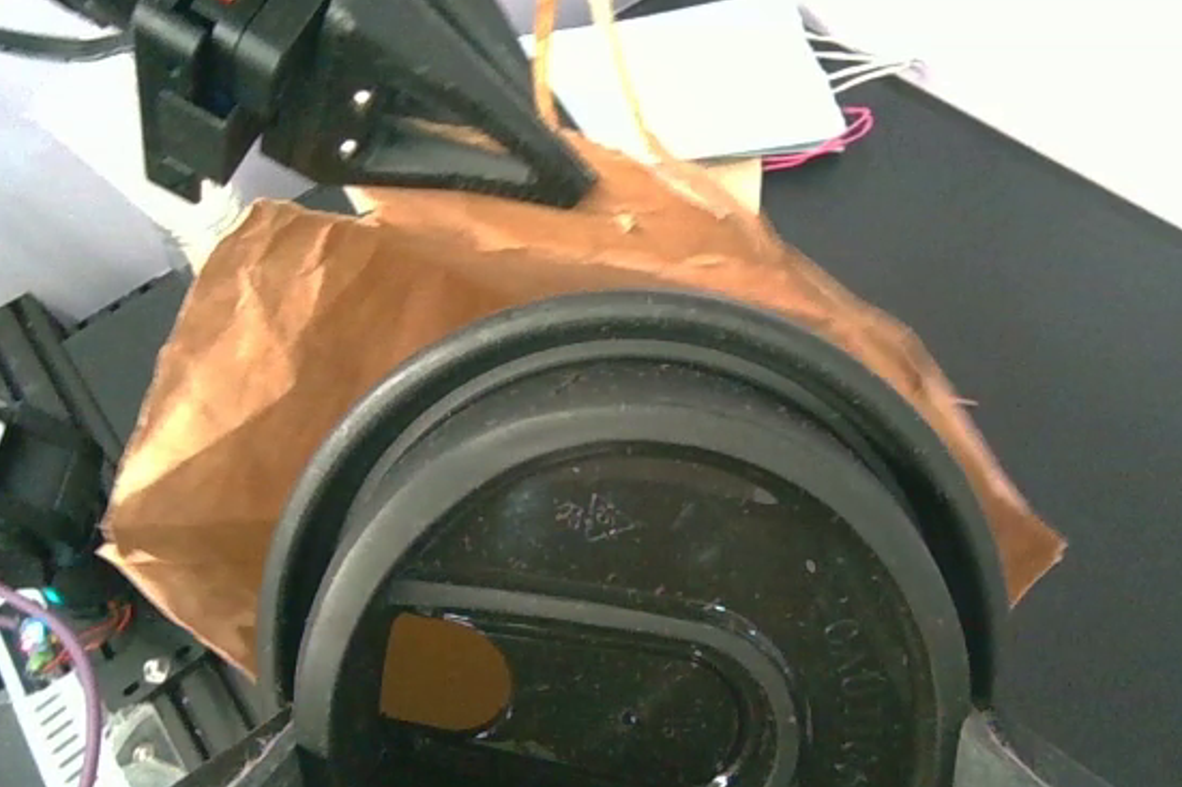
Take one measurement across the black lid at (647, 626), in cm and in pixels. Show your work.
Actual span ≈ 8.3 cm
Edge pixels: (264, 626), (985, 626)
Apparent span = 985 - 264 = 721 px
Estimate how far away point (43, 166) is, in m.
0.66
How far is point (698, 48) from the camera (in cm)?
76.4
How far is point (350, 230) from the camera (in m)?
0.24
